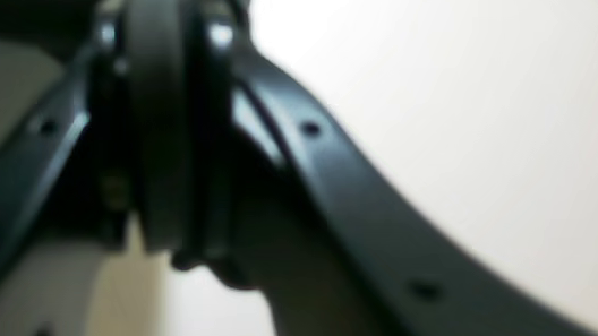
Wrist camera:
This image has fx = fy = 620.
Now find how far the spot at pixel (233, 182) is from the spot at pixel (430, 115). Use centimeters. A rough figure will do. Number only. 33
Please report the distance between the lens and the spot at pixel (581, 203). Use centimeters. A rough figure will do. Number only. 42
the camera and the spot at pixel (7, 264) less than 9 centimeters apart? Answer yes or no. Yes.
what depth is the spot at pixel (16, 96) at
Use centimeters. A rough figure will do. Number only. 31
